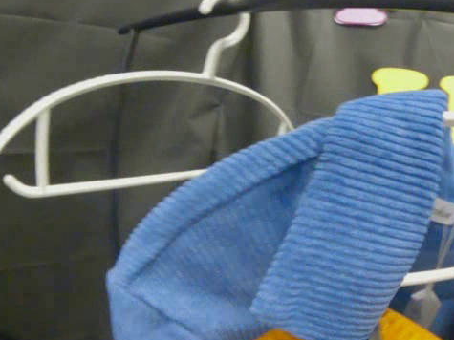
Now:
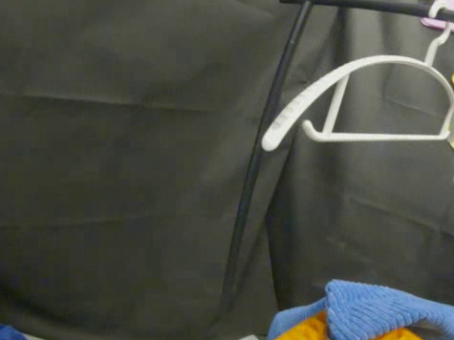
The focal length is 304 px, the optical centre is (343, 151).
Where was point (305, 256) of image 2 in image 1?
hidden
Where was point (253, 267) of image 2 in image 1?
hidden
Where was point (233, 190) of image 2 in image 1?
hidden
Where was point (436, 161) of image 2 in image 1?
hidden
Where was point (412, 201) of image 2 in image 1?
hidden
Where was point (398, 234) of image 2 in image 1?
hidden
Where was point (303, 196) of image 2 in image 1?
hidden
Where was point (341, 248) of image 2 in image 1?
hidden
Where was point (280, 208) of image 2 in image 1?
hidden
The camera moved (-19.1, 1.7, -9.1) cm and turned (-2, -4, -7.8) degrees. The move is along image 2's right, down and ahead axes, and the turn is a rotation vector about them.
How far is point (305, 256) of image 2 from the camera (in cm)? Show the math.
In image 1: hidden, so can't triangulate
Estimated depth ~ 114.0 cm
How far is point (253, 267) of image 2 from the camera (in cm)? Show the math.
In image 1: hidden, so can't triangulate
Estimated depth ~ 113.1 cm
